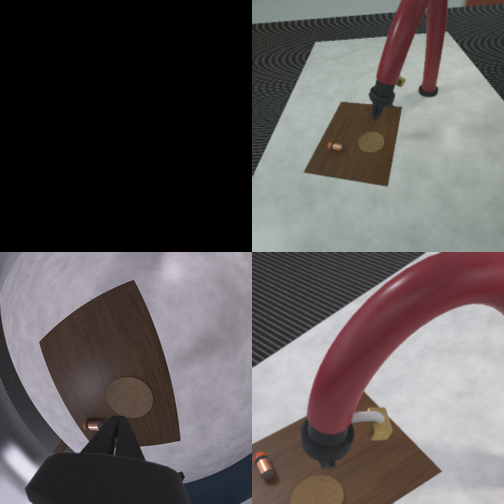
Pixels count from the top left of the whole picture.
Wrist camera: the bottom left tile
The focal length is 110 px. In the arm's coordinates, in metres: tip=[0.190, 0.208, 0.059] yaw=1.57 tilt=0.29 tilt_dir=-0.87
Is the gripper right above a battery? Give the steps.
Battery: at (92, 424)
Where the gripper would land: (132, 387)
Error right in the picture ≈ -0.096 m
Error up in the picture ≈ -0.106 m
Picture right, in the arm's axes = (cos(yaw), sin(yaw)) = (cos(1.57), sin(1.57)) = (0.001, 1.000)
Picture up, in the arm's axes = (-sin(yaw), cos(yaw)) = (-1.000, 0.001)
Move = error right × picture right + error up × picture up = -0.096 × (0.001, 1.000) + (-0.106) × (-1.000, 0.001) = (0.106, -0.096) m
Goal = tip + move = (0.190, 0.208) + (0.106, -0.096) = (0.296, 0.112) m
Length of the move = √(0.106² + (-0.096)²) = 0.143 m
Lined up (within 0.02 m)? 0.143 ≥ 0.02, so no
